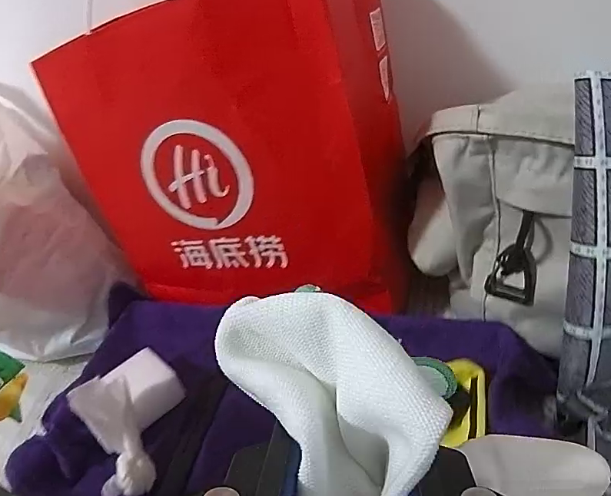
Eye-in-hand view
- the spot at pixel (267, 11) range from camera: 0.234 metres
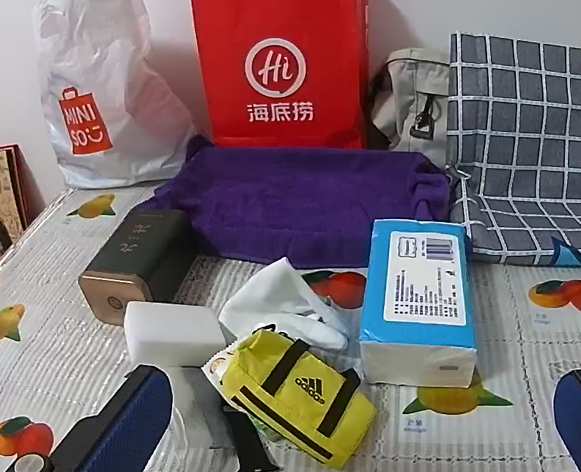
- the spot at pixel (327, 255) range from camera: 0.472 metres
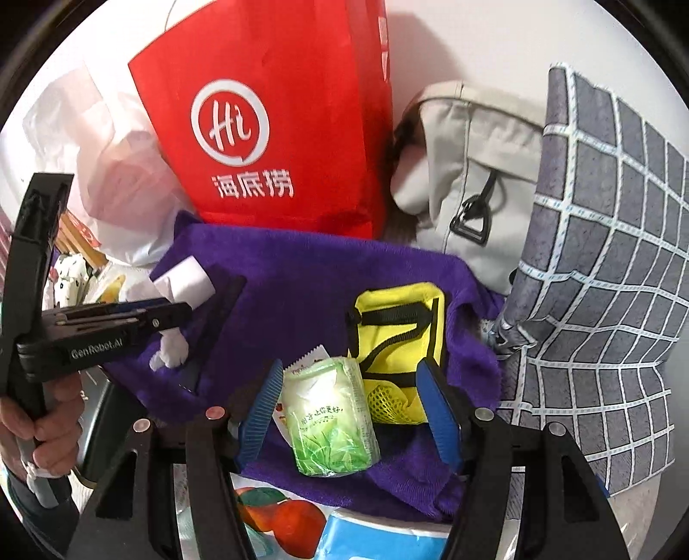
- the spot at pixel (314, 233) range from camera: 0.249 metres
